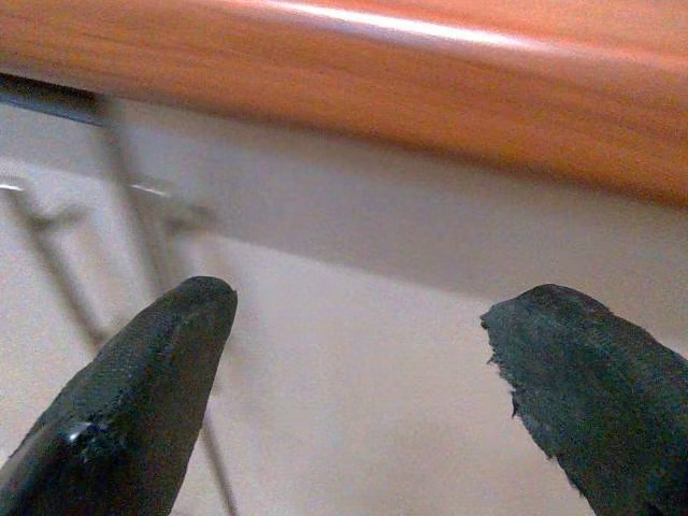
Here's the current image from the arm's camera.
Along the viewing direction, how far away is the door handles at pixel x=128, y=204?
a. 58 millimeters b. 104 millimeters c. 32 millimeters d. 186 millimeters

d. 186 millimeters

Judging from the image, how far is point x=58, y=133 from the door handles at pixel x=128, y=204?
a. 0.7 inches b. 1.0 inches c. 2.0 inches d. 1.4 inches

d. 1.4 inches

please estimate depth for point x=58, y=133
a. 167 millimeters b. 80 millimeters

a. 167 millimeters

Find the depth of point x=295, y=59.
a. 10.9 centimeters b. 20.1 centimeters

a. 10.9 centimeters

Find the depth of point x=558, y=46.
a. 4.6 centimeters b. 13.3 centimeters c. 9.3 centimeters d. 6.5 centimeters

c. 9.3 centimeters

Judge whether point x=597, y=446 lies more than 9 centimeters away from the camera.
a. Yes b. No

b. No

